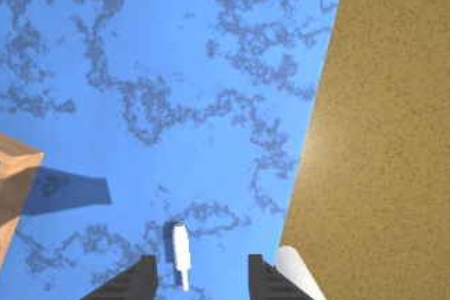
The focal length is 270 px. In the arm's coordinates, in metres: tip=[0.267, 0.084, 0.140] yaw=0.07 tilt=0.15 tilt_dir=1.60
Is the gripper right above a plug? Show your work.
Plug: pixel (181, 252)
Where the gripper would land: (210, 209)
Offset right in the image ≈ -0.021 m
Offset up in the image ≈ -0.027 m
Image right, in the arm's axes = (cos(yaw), sin(yaw)) = (cos(0.07), sin(0.07)) = (0.998, 0.070)
Image up, in the arm's axes = (-sin(yaw), cos(yaw)) = (-0.070, 0.998)
Move = offset right × image right + offset up × image up = -0.021 × (0.998, 0.070) + (-0.027) × (-0.070, 0.998) = (-0.019, -0.028) m
Target = tip + move = (0.267, 0.084) + (-0.019, -0.028) = (0.248, 0.056) m
Distance to move = √((-0.019)² + (-0.028)²) = 0.034 m
Lined up (within 0.02 m)? 0.034 ≥ 0.02, so no
